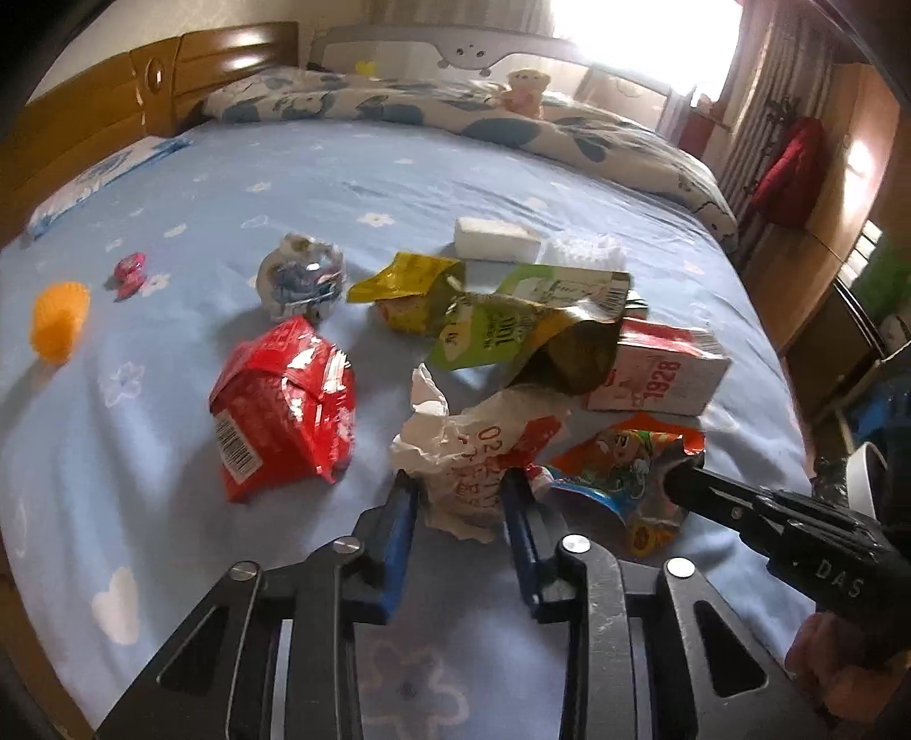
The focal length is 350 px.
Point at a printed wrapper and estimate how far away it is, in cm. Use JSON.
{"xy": [413, 294], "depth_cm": 20.5}
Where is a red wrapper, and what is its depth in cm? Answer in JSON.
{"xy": [283, 394], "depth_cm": 12.9}
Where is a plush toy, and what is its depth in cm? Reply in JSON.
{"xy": [520, 96], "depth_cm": 78.0}
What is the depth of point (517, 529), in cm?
9.0
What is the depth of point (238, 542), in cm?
12.5
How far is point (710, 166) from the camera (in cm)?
138.8
